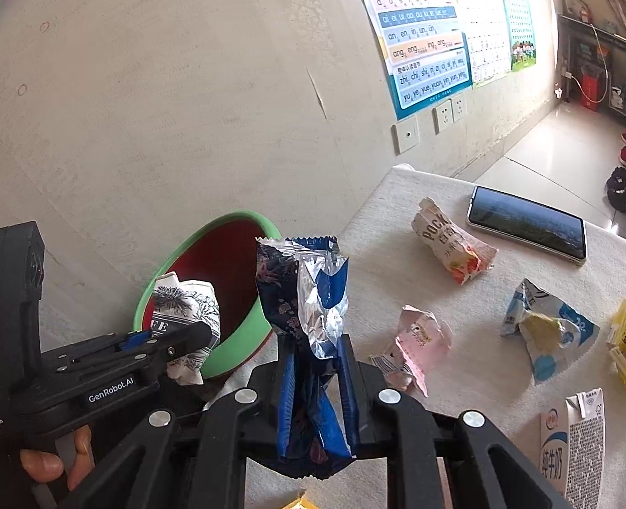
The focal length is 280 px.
[request] If you measured straight from point (298, 316) to point (204, 389) with a ruler, what would you get? Tell me briefly.
[reply] A string stretched from point (298, 316) to point (204, 389) would measure 25 centimetres.
[request] Can you measure point (330, 390) to point (154, 270)? Tell me briefly.
[reply] Straight-line distance, point (330, 390) to point (154, 270): 44 centimetres.
[request] Range to point (316, 53)? Tell me briefly.
[reply] Measured from the camera, point (316, 53) is 44 centimetres away.
[request] Which of these is closer to the viewer: point (204, 389) or point (101, 226)? Tell me briefly.
[reply] Weighing point (204, 389) against point (101, 226) for camera distance, the nearer is point (204, 389).
